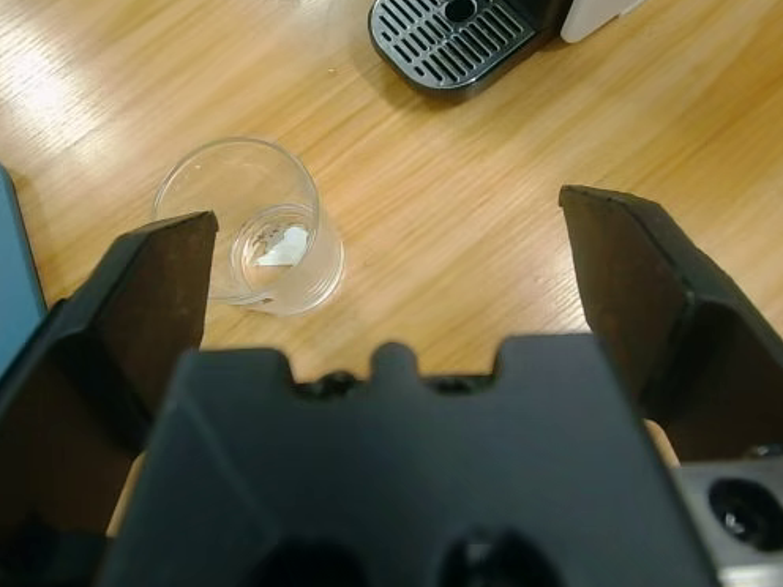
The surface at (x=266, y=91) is 0 cm above the tabletop.
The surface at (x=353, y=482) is 21 cm above the tabletop.
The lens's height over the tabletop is 26 cm.
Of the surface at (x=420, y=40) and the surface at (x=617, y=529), the surface at (x=617, y=529) is higher.
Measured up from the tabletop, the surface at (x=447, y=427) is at 21 cm.
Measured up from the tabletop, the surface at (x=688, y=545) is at 22 cm.
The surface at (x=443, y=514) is 22 cm above the tabletop.
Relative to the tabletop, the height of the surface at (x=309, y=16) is 0 cm.
